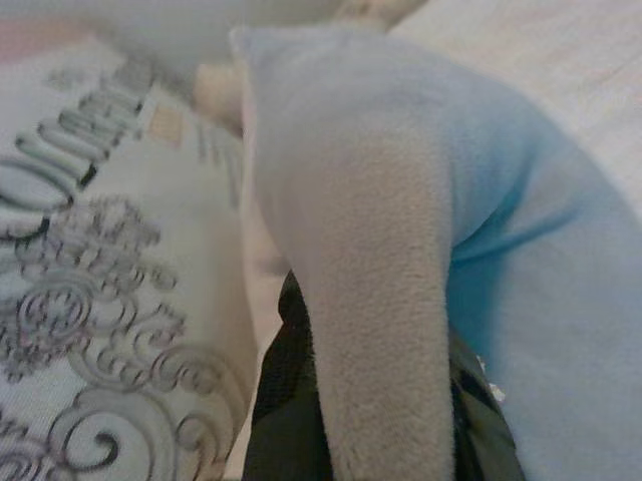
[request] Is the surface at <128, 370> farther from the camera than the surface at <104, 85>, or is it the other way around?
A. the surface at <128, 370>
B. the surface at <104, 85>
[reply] B
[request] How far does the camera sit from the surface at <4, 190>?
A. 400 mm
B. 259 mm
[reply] B
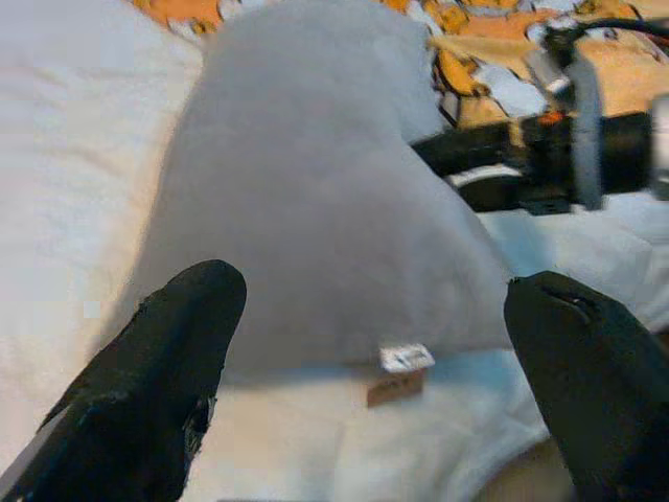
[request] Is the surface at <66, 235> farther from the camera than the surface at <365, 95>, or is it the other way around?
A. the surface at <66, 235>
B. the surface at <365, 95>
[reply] A
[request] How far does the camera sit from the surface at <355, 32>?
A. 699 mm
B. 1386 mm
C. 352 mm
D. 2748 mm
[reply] C
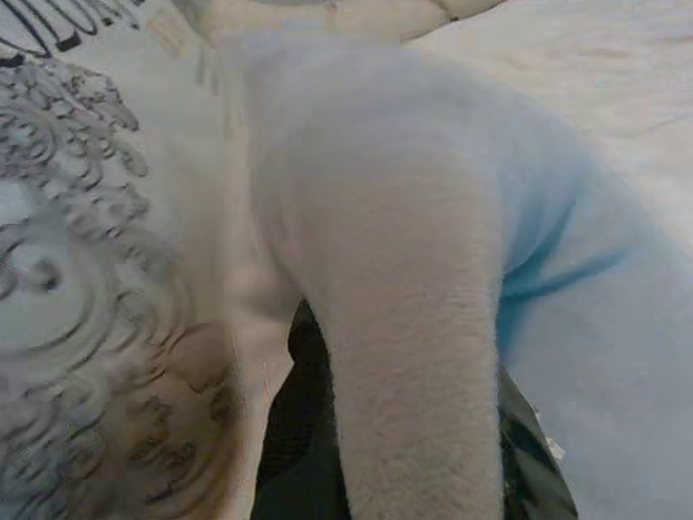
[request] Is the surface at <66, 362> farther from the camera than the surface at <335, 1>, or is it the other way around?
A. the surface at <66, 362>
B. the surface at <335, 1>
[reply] B
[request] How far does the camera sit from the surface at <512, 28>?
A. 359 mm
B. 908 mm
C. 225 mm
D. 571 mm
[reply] B
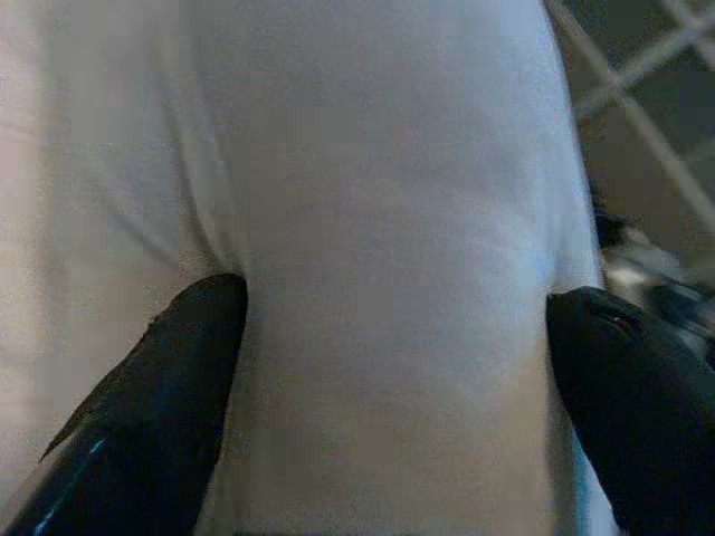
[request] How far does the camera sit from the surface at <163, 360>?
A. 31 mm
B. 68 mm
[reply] B
